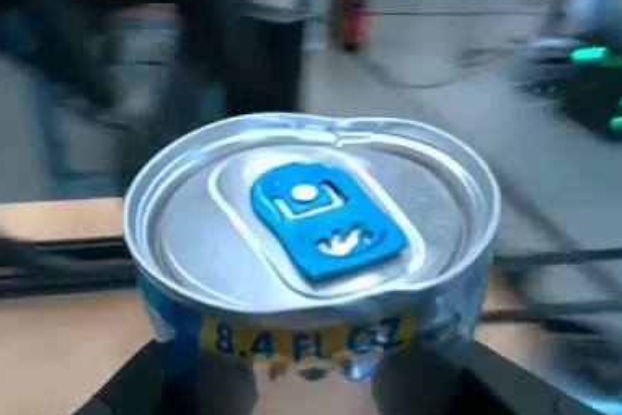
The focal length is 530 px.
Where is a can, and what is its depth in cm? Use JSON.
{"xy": [312, 221], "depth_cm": 7.9}
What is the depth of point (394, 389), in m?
0.077
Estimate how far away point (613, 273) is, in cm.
207.6
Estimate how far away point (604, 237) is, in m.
2.281
